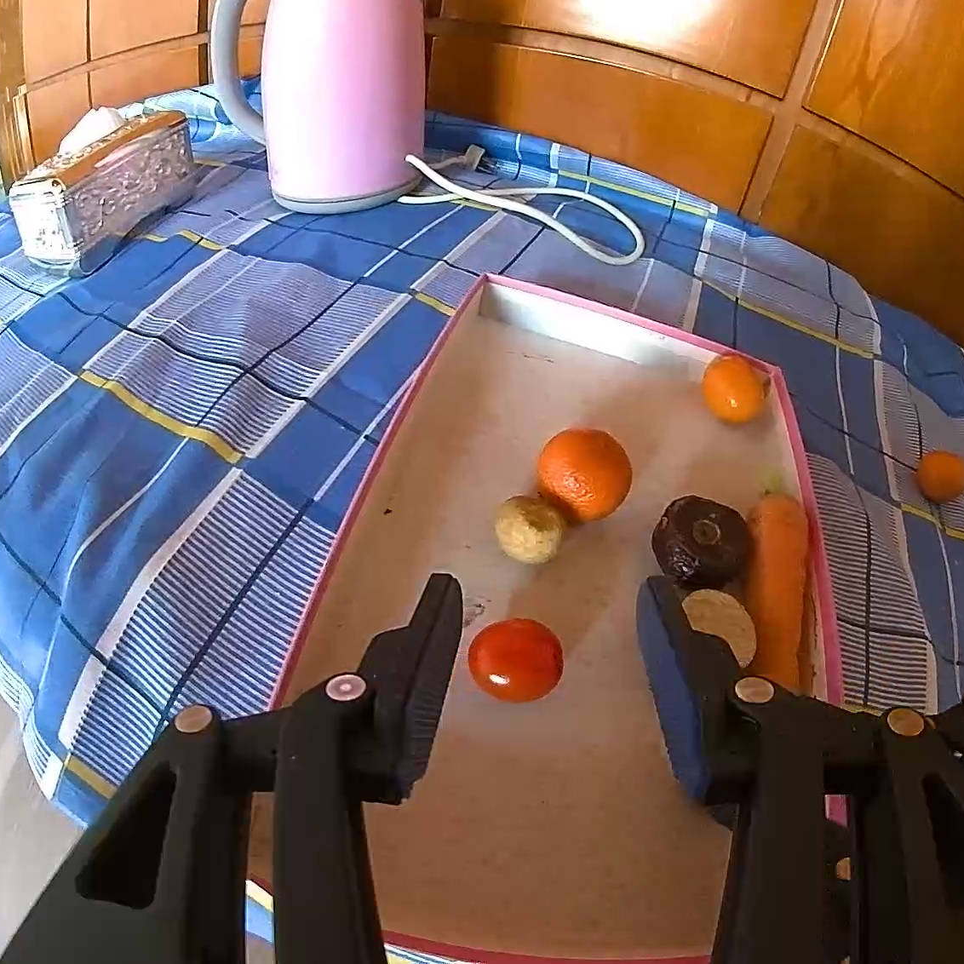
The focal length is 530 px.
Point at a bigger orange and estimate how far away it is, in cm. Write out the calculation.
Pixel: (582, 466)
Endpoints: (547, 442), (624, 500)
Apparent size = sqrt((624 - 547)**2 + (500 - 442)**2) = 96 px
Real size ~ 3.9 cm
Distance = focal length * real size / apparent size = 530 * 3.9 / 96 = 21.5 cm
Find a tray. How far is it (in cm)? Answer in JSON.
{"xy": [548, 831], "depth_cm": 14.0}
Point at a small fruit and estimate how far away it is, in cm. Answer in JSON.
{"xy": [515, 658], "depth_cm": 15.7}
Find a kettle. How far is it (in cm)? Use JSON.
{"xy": [340, 123], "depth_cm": 33.1}
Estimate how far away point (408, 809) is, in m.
0.135
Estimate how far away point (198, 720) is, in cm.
6.5
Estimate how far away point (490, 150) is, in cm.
49.6
